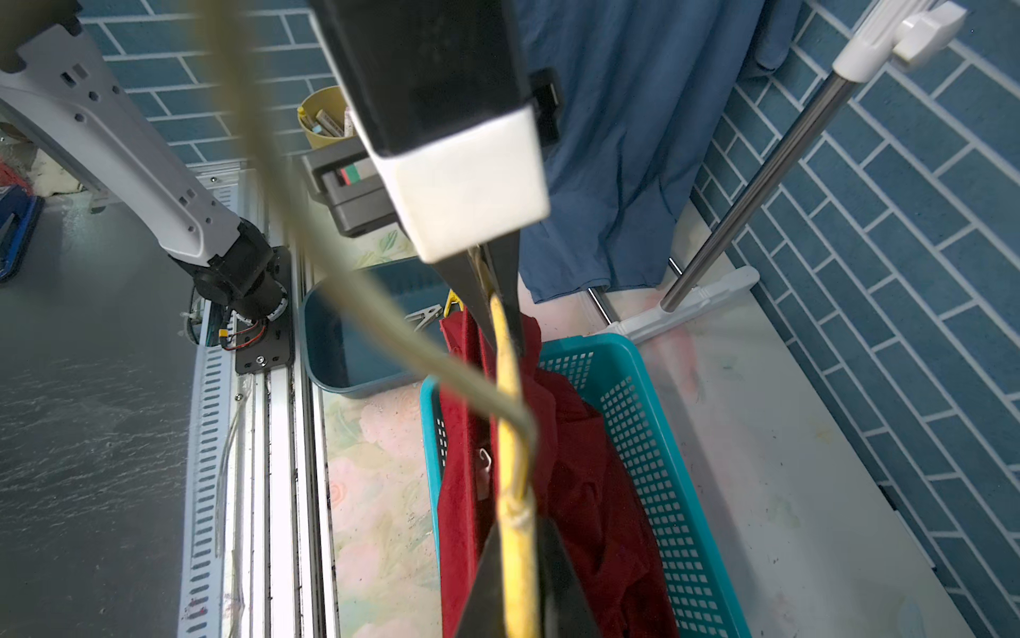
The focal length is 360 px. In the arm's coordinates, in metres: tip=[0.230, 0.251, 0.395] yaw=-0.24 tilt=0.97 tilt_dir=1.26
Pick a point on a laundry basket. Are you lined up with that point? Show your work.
Laundry basket: at (600, 362)
Going straight down, the gripper lands at: (517, 535)
Error right in the image: about 0.138 m
Error up in the image: about 0.190 m
Image right, in the arm's axes = (cos(yaw), sin(yaw)) = (cos(-0.24), sin(-0.24)) = (0.971, -0.238)
Image up, in the arm's axes = (-sin(yaw), cos(yaw)) = (0.238, 0.971)
Move = error right * image right + error up * image up = 0.138 * (0.971, -0.238) + 0.190 * (0.238, 0.971) = (0.179, 0.152) m
New position = tip + move = (0.230, 0.251) + (0.179, 0.152) = (0.409, 0.403) m
Distance to move = sqrt(0.179^2 + 0.152^2) = 0.235 m
Lined up (within 0.02 m)? 0.235 >= 0.02, so no
